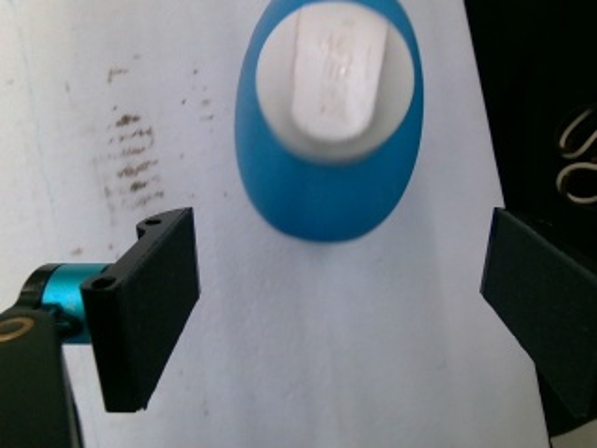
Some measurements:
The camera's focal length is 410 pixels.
Between pixel <94, 157> and pixel <430, 36>, how far is it (millimetres)? Leave out the unit.
243
Please identify which of pixel <530, 148> and pixel <519, 295> is nearest the camera.
pixel <519, 295>
Who is nearer to the camera, pixel <94, 157> or pixel <555, 71>?
pixel <94, 157>
What is the distance between the camera and pixel <415, 299> (millimetres)? Leave out the unit.
272
What's the depth to pixel <430, 36> (millimetres)? Leave out the unit.
274
What's the 3D distance pixel <555, 71> to pixel <519, 295> (millimetres)? Leave out the unit.
376
Estimate the camera's range to pixel <239, 305>. In millimetres, please. Leave out the unit.
274
Checking: how far is pixel <239, 305> from pixel <530, 148> (millimetres)? Leave out the unit.
313
